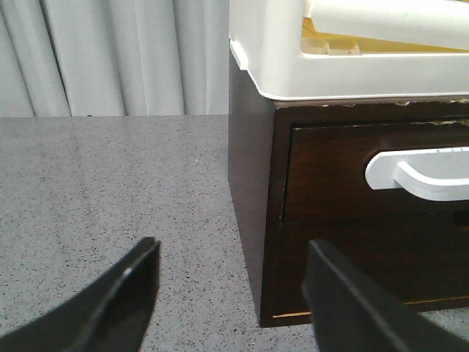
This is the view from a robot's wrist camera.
Prompt: am I lined up on the drawer at (326,187) to within 1.3 inches
[1] No
[2] Yes
Response: 1

Prompt: depth of the drawer at (326,187)
[1] 1.0 inches
[2] 2.2 inches
[3] 10.1 inches
[4] 4.7 inches
Response: 3

